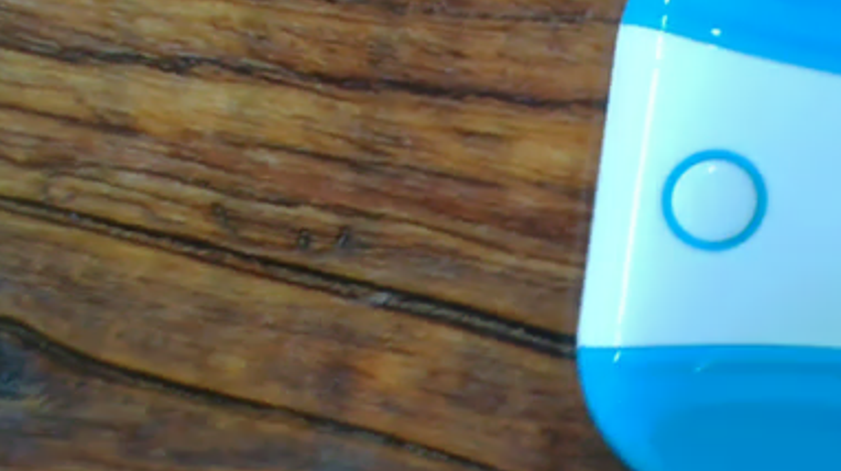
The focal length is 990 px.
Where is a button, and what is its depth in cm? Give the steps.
Position in the image: (716, 194)
Edges: (663, 200), (765, 200)
Apparent span = 765 - 663 = 102 px
Actual span: about 2.6 cm
Depth = focal length * actual span / apparent span = 990 * 2.6 / 102 = 25.2 cm
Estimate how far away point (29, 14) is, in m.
0.293
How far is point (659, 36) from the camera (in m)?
0.263
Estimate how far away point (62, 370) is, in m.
0.302
